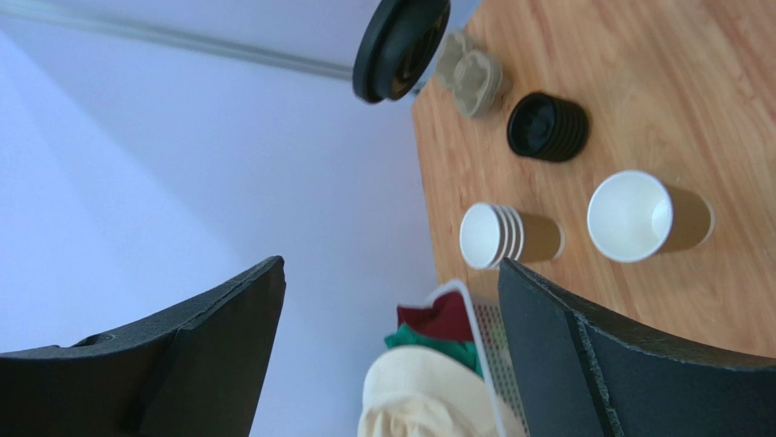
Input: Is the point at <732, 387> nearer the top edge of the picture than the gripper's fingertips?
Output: no
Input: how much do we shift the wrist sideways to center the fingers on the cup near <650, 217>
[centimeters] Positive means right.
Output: 28.4
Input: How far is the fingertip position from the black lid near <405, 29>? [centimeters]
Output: 13.9
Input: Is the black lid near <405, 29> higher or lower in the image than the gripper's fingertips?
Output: higher
